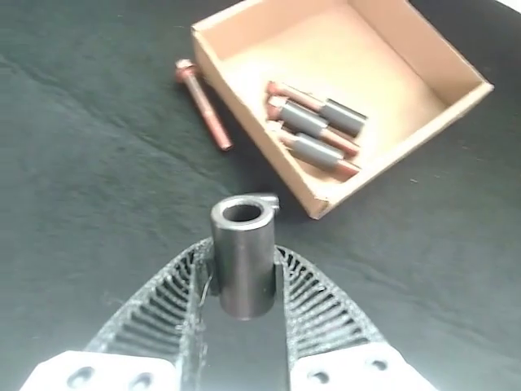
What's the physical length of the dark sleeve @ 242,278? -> 4 cm
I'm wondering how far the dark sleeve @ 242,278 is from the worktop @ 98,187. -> 20 cm
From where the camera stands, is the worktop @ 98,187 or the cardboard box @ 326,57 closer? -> the worktop
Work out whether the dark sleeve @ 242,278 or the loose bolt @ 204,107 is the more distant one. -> the loose bolt
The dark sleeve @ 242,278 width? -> 2 cm
